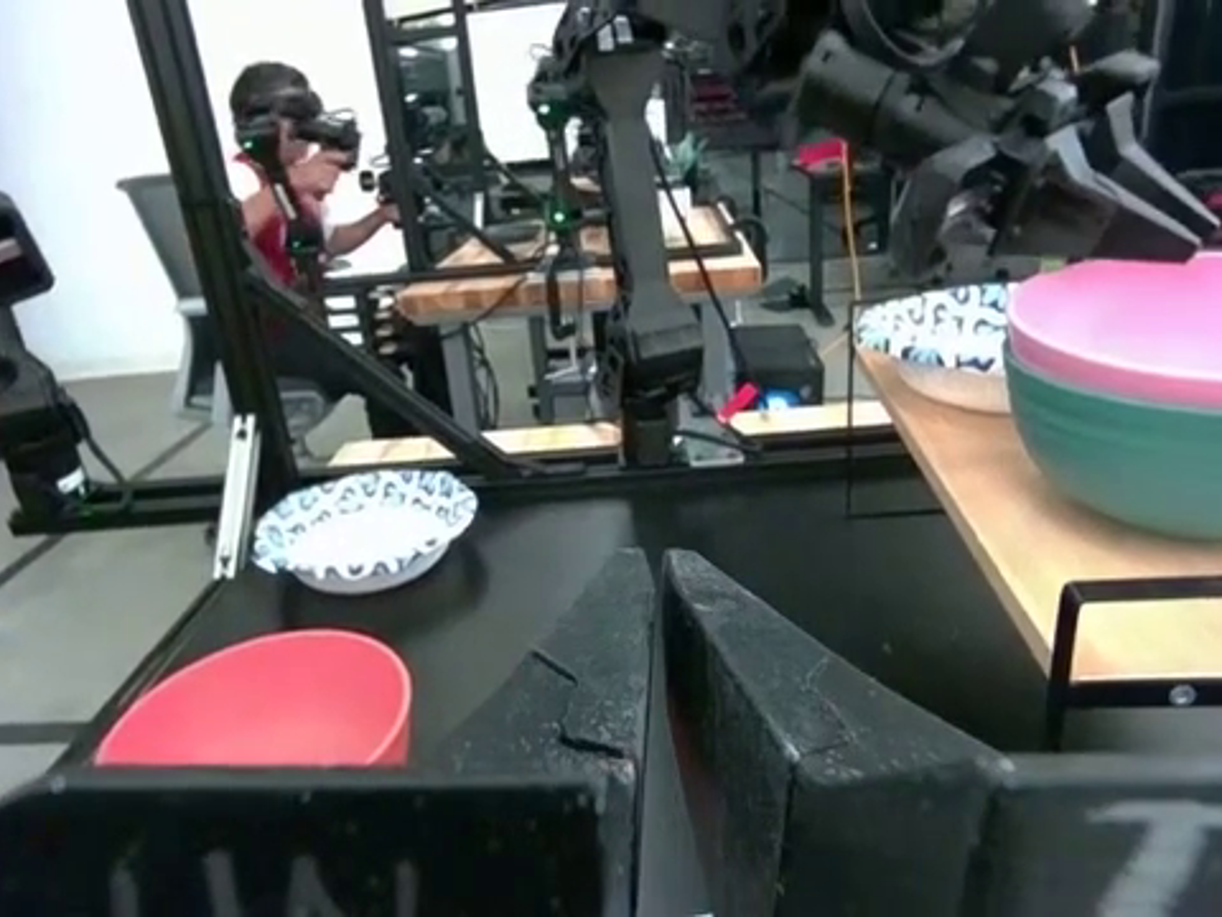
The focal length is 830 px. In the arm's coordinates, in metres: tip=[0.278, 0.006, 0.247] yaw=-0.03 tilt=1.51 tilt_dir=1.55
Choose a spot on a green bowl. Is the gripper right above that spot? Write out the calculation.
Green bowl: at (1207, 459)
Going straight down, the gripper lands: below the picture
Gap right in the picture ≈ 0.193 m
Gap up in the picture ≈ 0.163 m
Picture right, in the arm's axes = (cos(yaw), sin(yaw)) = (cos(-0.03), sin(-0.03)) = (1.000, -0.030)
Picture up, in the arm's axes = (-sin(yaw), cos(yaw)) = (0.030, 1.000)
Move = gap right × picture right + gap up × picture up = 0.193 × (1.000, -0.030) + 0.163 × (0.030, 1.000) = (0.198, 0.157) m
Target = tip + move = (0.278, 0.006) + (0.198, 0.157) = (0.476, 0.163) m
Length of the move = √(0.198² + 0.157²) = 0.253 m
Lined up (within 0.02 m)? 0.253 ≥ 0.02, so no
